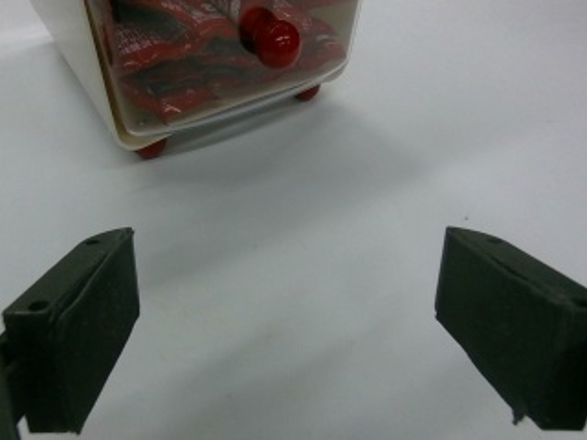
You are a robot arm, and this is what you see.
Q: How far back from the lens is the spot at (277, 198)?
A: About 0.18 metres
Q: Do you think the red knob at pixel (277, 37) or the spot at (125, 384) is closer to the camera?
A: The spot at (125, 384)
Q: Estimate how far the spot at (125, 384) lies from the red knob at pixel (277, 37) in the physical scene.
A: About 0.13 metres
Q: Between the spot at (132, 160) and the spot at (48, 230), which is at greater depth?
A: The spot at (132, 160)
Q: What's the z-distance of the spot at (151, 187) from the camera?
A: About 0.17 metres
Q: Camera distance of the spot at (334, 420)?
A: About 0.12 metres
